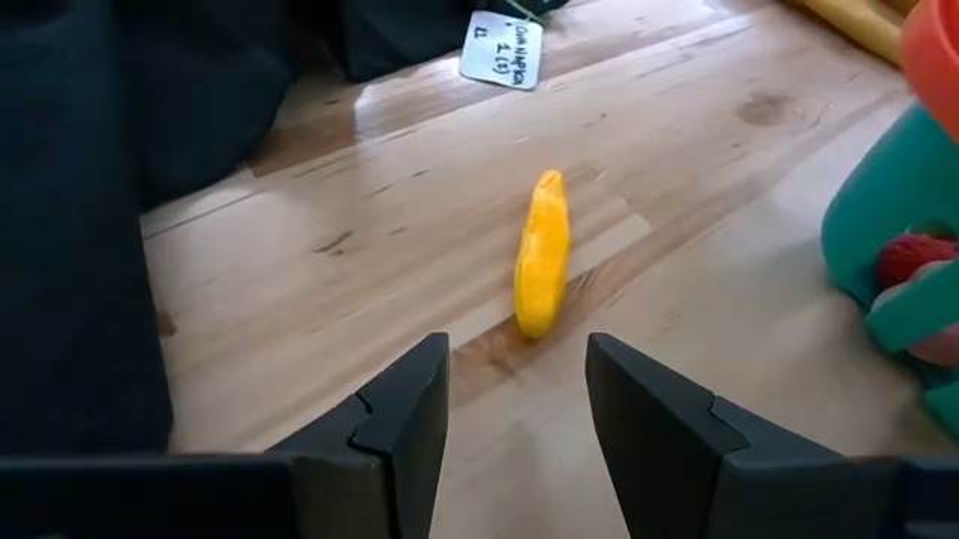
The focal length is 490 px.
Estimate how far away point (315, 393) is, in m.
0.129
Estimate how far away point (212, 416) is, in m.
0.121
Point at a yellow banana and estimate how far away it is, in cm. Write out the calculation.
Pixel: (537, 279)
Edge pixels: (518, 251), (566, 257)
Apparent size = sqrt((566 - 518)^2 + (257 - 251)^2) = 48 px
Actual size ≈ 1.5 cm
Depth = focal length * actual size / apparent size = 490 * 1.5 / 48 = 15.3 cm
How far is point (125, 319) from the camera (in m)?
0.115
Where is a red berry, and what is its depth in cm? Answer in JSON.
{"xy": [914, 249], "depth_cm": 15.4}
